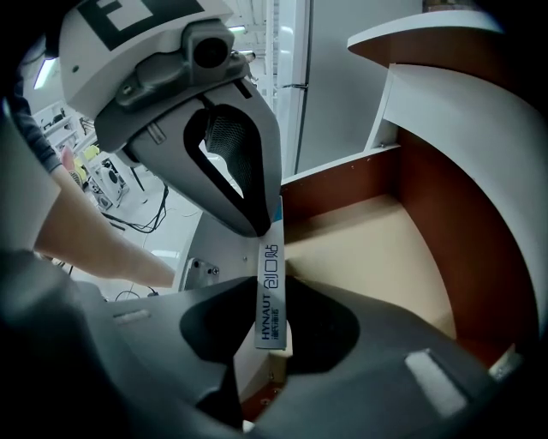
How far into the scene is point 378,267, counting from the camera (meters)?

0.152 m

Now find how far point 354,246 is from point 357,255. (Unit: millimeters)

17 mm

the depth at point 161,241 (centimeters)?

79.0 cm

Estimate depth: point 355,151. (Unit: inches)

20.7 in

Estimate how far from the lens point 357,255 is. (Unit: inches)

7.0 in

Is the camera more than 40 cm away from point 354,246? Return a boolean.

false

